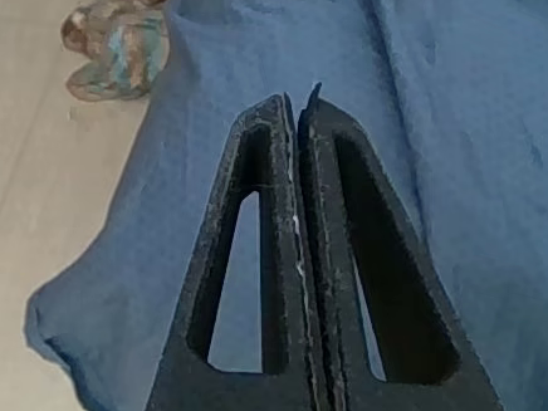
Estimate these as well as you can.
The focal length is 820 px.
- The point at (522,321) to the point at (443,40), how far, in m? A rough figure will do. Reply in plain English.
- The point at (522,321) and the point at (443,40) sit about 0.15 metres from each other.
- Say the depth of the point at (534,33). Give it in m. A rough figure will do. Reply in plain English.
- The camera is separated from the point at (534,33) by 0.46 metres.
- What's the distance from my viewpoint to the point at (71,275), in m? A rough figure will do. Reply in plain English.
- Relative to the camera, the point at (71,275) sits at a depth of 0.43 metres.
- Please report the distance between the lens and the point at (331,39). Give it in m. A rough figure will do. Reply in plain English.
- The point at (331,39) appears at a camera distance of 0.44 metres.
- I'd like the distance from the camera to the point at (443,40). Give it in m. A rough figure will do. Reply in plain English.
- The point at (443,40) is at a depth of 0.45 metres.
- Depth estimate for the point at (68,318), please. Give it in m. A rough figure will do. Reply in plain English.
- The camera depth at the point at (68,318) is 0.45 metres.
